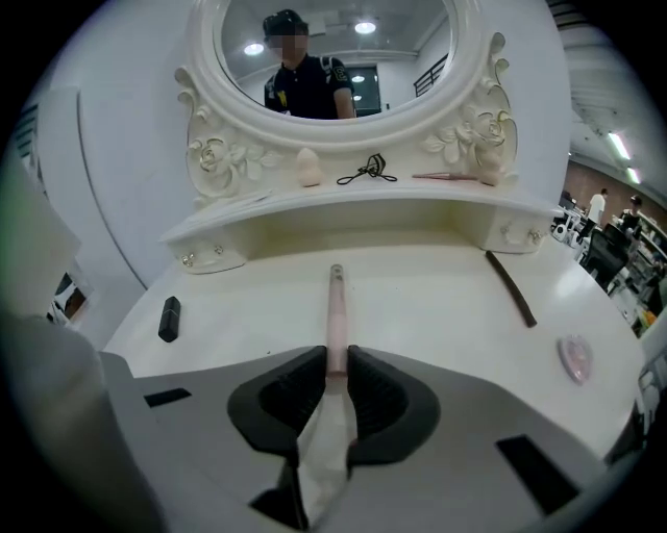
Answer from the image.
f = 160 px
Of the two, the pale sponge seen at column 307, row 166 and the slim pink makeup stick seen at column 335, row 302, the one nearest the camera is the slim pink makeup stick.
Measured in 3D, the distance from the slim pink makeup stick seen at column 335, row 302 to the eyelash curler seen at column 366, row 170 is 21 centimetres.
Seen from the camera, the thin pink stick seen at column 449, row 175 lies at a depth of 20 centimetres.
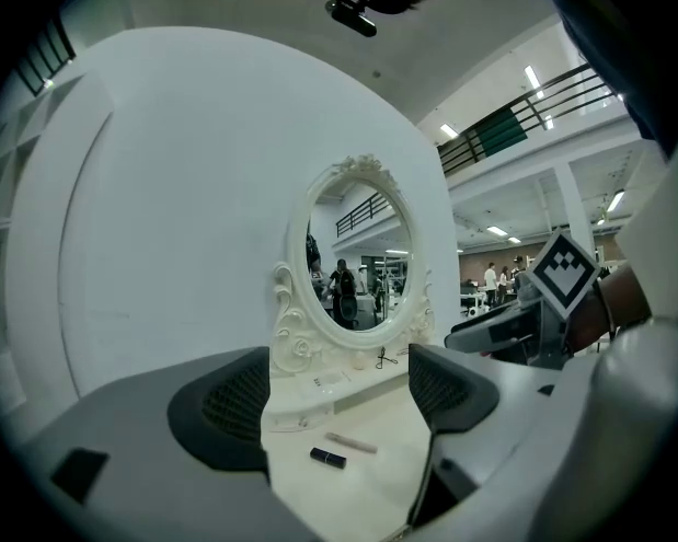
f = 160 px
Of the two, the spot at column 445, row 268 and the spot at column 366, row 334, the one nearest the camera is the spot at column 366, row 334.
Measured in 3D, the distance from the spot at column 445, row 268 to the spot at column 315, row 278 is 72 centimetres.
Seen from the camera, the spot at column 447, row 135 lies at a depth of 268 centimetres.
